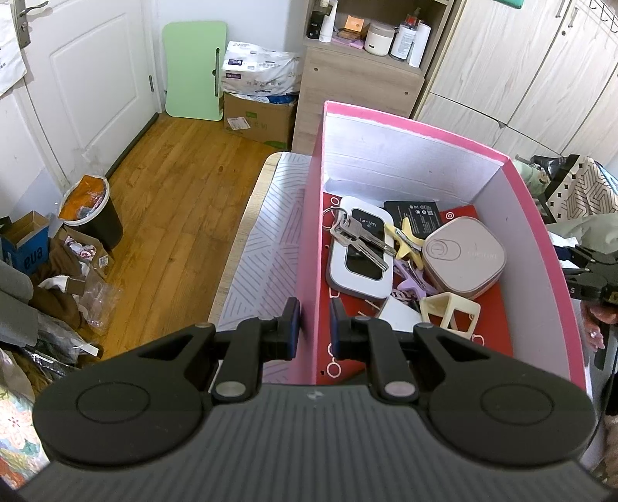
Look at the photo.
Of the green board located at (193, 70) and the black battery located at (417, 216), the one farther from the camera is the green board.
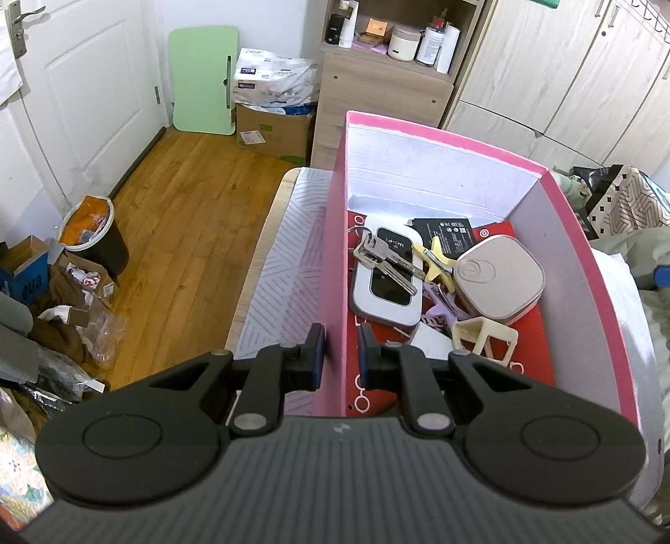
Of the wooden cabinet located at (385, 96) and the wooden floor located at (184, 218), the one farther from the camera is the wooden floor.
